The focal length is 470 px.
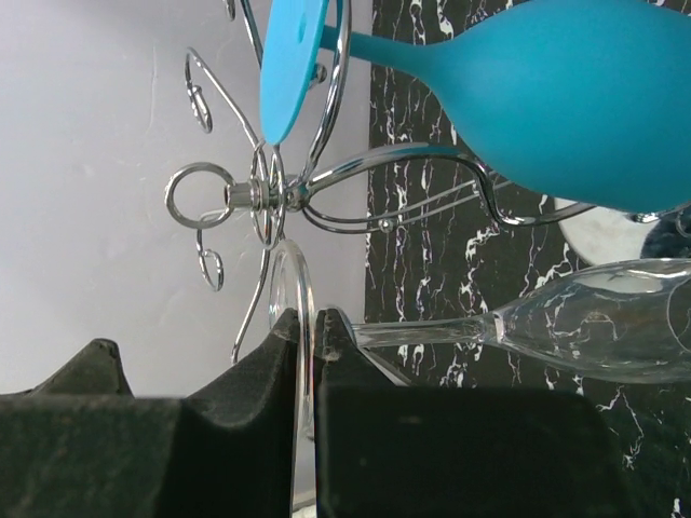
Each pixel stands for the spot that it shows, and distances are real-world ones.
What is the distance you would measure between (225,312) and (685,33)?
0.657 metres

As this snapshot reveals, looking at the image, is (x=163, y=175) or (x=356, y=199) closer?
(x=163, y=175)

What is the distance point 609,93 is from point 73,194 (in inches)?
24.56

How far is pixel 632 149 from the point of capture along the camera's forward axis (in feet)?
0.549

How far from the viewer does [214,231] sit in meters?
0.690

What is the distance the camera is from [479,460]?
31mm

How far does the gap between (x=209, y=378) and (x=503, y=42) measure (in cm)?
68.7

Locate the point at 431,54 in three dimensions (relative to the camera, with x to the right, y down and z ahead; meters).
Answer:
(0.030, -0.072, 0.166)

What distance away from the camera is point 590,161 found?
170 millimetres

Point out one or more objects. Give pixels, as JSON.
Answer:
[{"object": "clear wine glass", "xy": [632, 324]}]

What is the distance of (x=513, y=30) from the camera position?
0.165 meters

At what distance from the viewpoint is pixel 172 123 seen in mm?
632

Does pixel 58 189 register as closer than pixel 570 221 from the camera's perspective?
No

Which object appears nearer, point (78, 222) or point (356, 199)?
point (78, 222)

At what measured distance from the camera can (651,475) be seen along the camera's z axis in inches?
15.52

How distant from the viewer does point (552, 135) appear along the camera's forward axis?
166 millimetres

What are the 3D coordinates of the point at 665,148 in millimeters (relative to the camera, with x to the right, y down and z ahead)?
(114, -39, 169)

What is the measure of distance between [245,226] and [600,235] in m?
0.483
